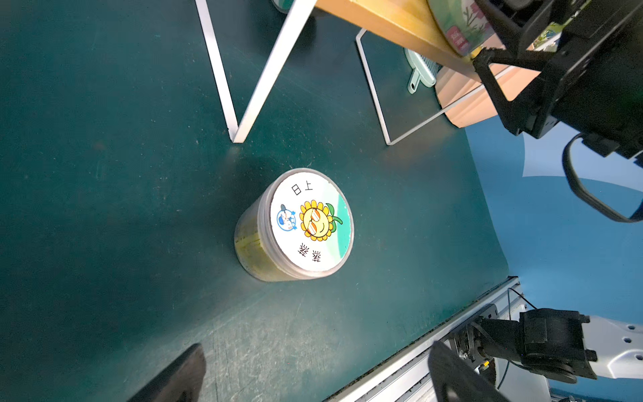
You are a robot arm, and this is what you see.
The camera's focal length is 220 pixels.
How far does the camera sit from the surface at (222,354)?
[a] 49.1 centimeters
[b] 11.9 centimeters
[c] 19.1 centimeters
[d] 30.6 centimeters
[c]
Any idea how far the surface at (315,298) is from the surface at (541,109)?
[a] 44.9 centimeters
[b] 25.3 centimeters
[b]
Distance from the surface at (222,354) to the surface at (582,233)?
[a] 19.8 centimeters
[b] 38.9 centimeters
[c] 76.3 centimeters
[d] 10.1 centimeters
[c]
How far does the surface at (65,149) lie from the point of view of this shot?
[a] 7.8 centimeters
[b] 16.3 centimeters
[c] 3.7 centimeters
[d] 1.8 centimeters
[b]
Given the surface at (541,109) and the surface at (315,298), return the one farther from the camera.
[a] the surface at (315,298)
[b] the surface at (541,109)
[a]
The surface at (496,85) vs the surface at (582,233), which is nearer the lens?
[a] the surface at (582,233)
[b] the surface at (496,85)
[b]
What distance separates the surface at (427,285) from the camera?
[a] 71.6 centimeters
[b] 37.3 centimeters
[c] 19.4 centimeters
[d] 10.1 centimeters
[b]
